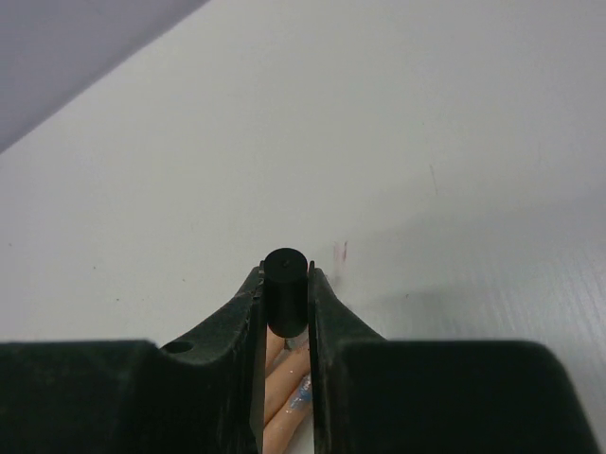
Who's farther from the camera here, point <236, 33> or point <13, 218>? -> point <13, 218>
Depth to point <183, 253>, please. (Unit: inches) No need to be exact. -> 12
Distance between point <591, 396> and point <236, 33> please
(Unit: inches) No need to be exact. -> 15
